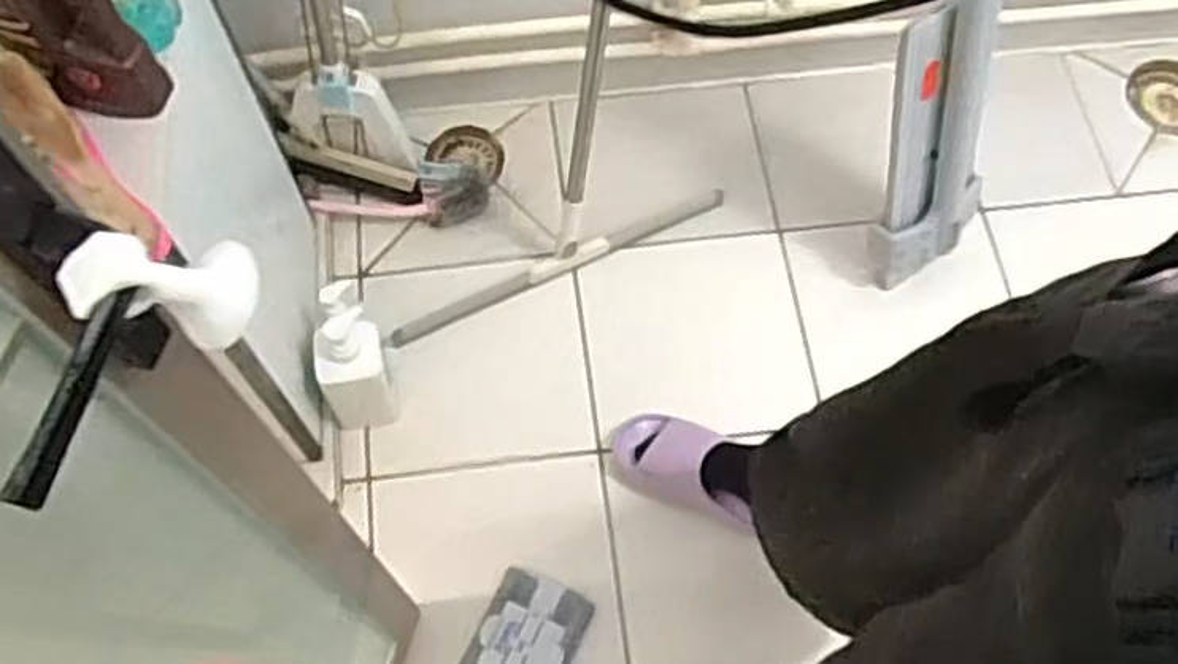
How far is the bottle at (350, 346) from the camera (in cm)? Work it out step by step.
Edge pixels: (338, 280), (360, 429)
True size ≈ 19.2 cm
Size in pixels = √((360 - 338)² + (429 - 280)²) = 151 px
Focal length ≈ 1050 px
Distance from the camera = focal length × true size / size in pixels = 1050 × 19.2 / 151 = 133.5 cm
